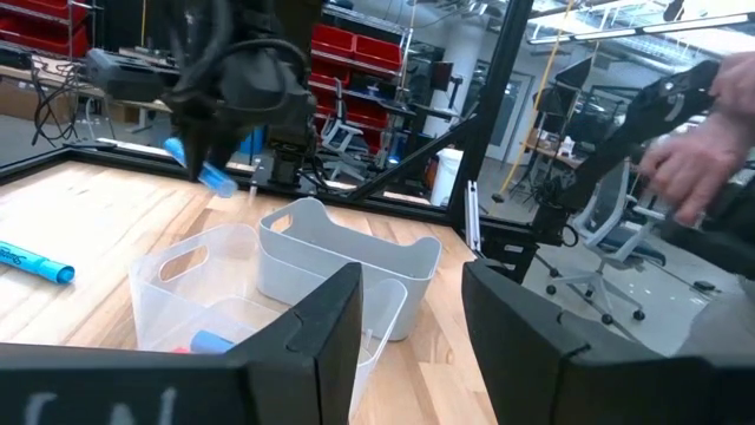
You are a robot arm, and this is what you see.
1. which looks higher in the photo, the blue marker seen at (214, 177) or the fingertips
the blue marker seen at (214, 177)
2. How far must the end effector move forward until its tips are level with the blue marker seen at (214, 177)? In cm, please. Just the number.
24.7
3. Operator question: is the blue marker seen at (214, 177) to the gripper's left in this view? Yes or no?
yes
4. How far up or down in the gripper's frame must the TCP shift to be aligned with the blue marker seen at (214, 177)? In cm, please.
down 3.2
